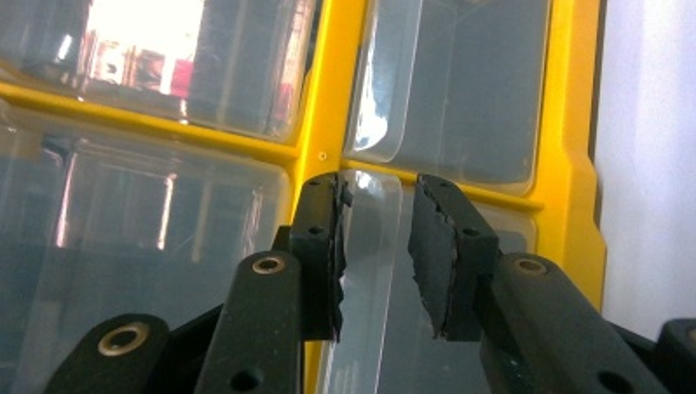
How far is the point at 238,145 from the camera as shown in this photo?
3.53 inches

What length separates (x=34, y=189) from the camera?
7.5 cm

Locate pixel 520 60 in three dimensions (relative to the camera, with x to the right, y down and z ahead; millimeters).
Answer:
(67, -53, 147)

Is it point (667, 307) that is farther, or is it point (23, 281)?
point (667, 307)

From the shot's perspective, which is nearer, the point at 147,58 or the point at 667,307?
the point at 147,58

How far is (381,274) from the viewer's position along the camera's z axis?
92mm

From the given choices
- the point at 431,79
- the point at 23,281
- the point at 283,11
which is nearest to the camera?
the point at 23,281

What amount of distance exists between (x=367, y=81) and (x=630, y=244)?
0.11 m

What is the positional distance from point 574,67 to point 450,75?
0.06 m

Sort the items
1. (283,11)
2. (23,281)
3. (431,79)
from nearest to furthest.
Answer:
(23,281), (283,11), (431,79)

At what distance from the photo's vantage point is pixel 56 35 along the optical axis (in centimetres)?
7.7

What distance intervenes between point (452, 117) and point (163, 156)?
84 millimetres

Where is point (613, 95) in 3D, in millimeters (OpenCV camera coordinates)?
(105, -41, 151)

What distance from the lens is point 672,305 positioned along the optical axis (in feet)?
0.40

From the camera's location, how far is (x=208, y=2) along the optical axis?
0.296 feet

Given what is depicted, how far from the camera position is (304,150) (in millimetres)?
94

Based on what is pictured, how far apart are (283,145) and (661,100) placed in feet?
0.44

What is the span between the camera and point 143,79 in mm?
84

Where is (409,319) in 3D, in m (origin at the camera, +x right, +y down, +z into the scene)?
(0.016, 0.033, 0.101)

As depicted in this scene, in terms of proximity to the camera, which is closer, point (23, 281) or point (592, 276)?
point (23, 281)

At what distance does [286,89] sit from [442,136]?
0.05 meters

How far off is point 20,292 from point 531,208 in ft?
0.49

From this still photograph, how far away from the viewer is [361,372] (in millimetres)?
91
